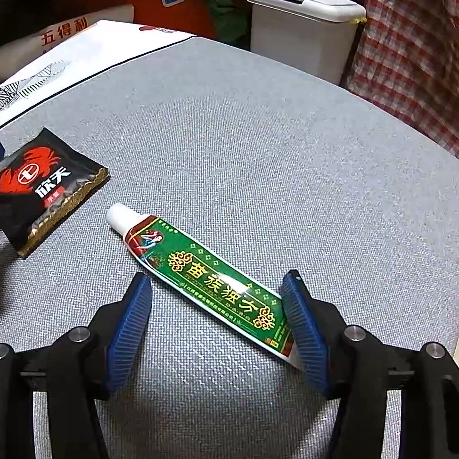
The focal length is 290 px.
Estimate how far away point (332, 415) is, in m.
0.091
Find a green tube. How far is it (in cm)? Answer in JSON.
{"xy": [211, 277], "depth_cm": 12.3}
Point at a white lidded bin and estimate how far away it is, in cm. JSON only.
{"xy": [303, 27], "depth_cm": 43.1}
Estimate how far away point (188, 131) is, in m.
0.195
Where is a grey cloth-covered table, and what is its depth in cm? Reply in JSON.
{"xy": [263, 126], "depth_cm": 20.2}
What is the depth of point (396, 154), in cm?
19.2
